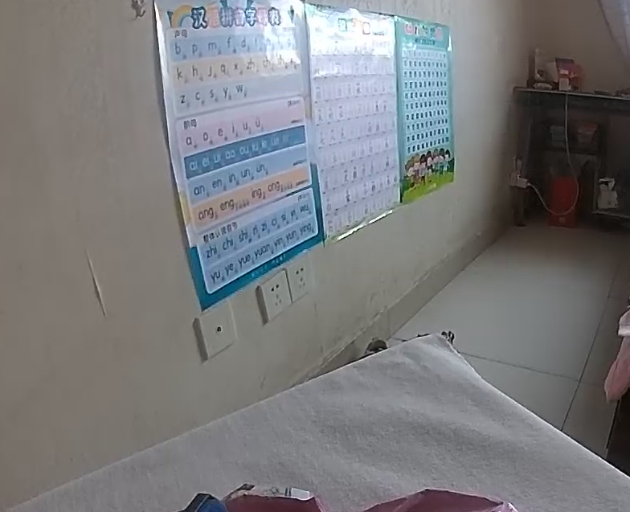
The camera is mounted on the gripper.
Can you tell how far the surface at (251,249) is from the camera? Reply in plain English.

Approximately 1.00 metres.

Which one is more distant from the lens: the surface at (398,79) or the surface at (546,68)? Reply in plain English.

The surface at (546,68) is more distant.

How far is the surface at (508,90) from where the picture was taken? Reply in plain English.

Estimated at 2.12 metres.

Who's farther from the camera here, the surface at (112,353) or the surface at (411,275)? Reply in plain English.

Farther: the surface at (411,275)

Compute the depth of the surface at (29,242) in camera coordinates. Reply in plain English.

0.63 metres from the camera.

